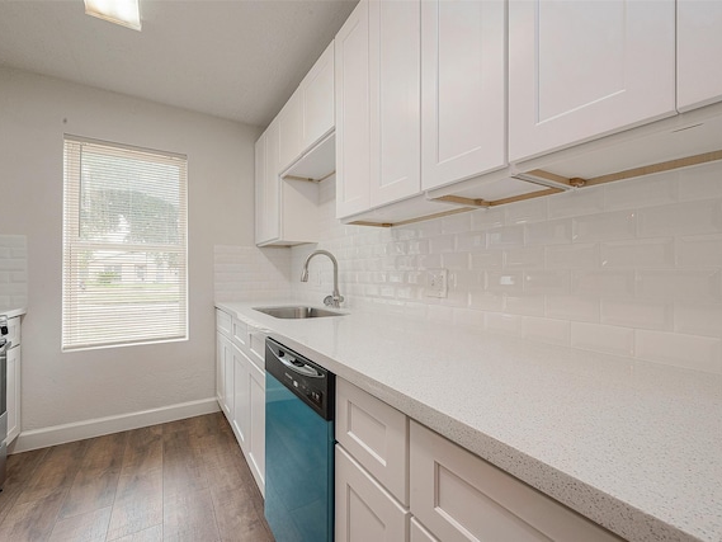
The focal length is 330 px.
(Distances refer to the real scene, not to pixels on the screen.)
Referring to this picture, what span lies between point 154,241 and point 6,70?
1.35 meters

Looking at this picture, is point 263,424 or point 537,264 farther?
point 263,424

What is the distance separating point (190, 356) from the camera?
278 cm

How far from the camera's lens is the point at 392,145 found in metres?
1.26

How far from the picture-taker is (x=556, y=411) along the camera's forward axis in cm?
55

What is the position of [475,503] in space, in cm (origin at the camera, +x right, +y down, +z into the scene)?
(19, 38, 54)

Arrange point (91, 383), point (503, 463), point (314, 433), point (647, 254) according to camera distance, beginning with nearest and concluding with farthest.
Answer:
point (503, 463) → point (647, 254) → point (314, 433) → point (91, 383)

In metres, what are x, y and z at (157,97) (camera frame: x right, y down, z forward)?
(-1.55, -1.33, 2.60)

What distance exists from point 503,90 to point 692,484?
851 millimetres

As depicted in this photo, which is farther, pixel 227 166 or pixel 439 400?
pixel 227 166

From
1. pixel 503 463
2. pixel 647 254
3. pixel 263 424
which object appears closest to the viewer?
pixel 503 463

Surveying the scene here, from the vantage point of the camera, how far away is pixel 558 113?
731 mm

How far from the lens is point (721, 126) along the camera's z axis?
602 millimetres

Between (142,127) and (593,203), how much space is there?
3038 mm

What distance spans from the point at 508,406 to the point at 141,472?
7.51ft

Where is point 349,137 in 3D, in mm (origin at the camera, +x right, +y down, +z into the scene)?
(-50, -613, 1539)

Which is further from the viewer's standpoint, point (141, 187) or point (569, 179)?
point (141, 187)

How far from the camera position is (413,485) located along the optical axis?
0.66 m

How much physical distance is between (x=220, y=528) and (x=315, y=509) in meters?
0.85

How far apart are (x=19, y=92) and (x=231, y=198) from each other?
143 cm

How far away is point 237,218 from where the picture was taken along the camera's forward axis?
9.81 feet

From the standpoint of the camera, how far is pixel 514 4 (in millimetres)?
812

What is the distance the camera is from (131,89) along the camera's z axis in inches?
98.7
